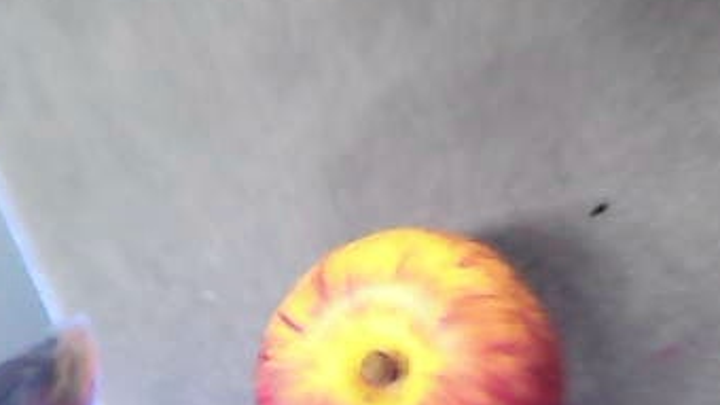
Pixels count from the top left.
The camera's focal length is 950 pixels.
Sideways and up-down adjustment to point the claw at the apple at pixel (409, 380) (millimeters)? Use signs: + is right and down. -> [-4, 41]
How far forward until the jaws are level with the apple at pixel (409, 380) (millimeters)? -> 55
